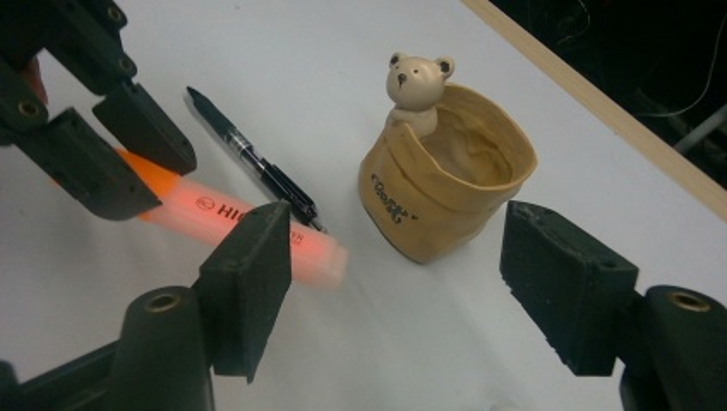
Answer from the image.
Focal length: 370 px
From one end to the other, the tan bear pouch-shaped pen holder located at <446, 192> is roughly 9.6cm.
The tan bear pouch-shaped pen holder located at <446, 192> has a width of 6.8cm.
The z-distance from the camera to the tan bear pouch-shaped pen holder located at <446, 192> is 17.3cm.
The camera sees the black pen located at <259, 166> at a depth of 23.2cm.
